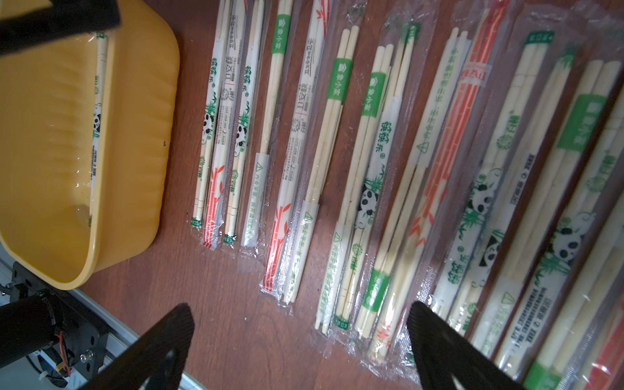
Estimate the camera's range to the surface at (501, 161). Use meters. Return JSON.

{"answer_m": 0.125}

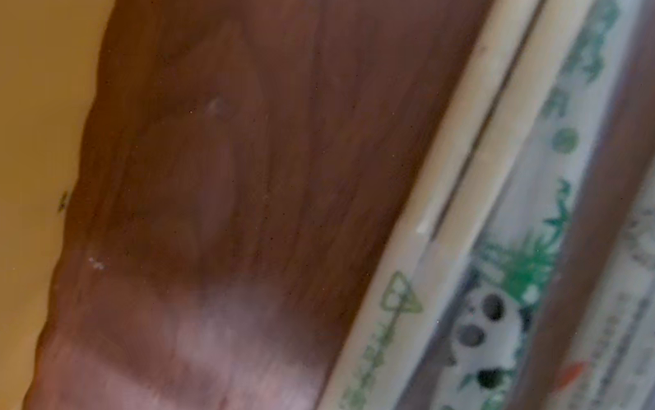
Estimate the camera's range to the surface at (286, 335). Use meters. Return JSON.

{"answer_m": 0.109}

